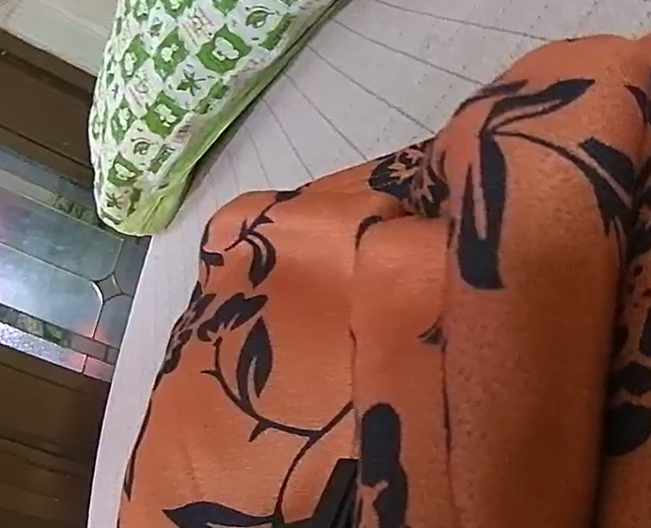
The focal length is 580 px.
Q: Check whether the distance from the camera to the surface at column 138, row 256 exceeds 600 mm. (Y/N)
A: Y
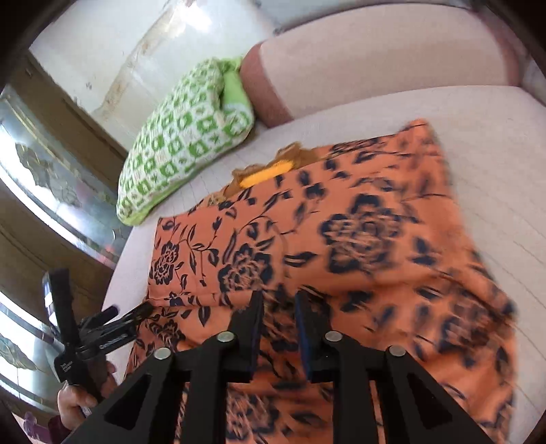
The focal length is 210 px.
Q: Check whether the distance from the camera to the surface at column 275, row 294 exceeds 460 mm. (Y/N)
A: N
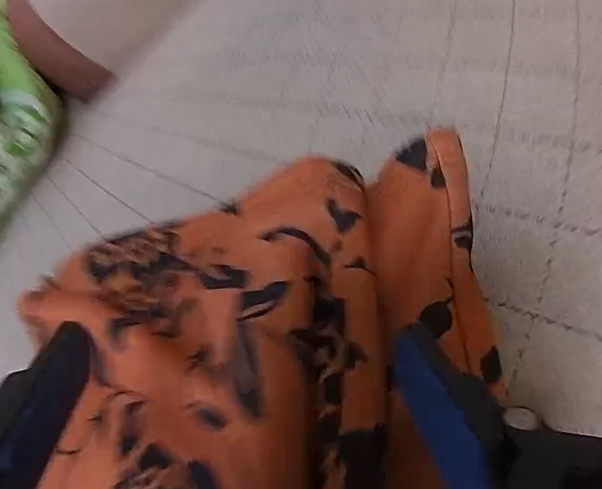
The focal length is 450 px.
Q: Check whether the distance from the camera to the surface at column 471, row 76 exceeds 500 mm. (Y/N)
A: N
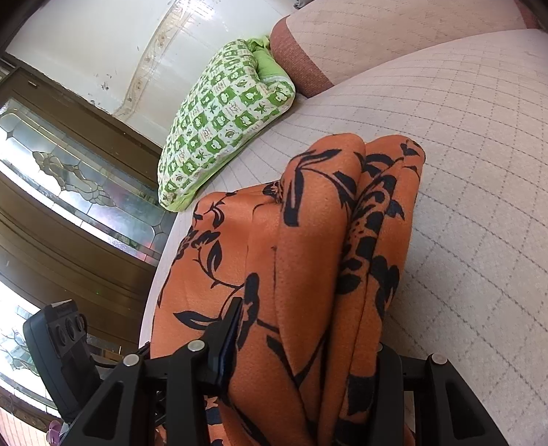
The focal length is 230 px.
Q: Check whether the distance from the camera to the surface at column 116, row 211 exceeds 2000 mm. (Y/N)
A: N
